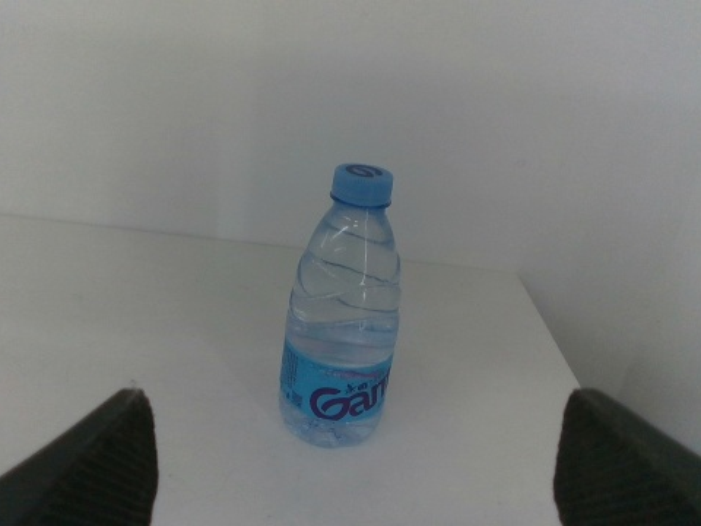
- What's the camera's distance to the bottle?
- 14.1 inches
- In the real world, how wide is the bottle?
- 2.4 inches
- How long is the bottle, as best you can tell?
- 6.4 inches
